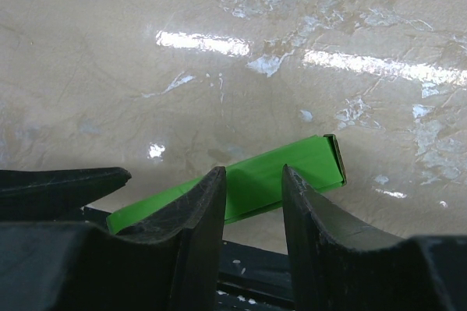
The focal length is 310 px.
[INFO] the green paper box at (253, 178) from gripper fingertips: 0.5 cm
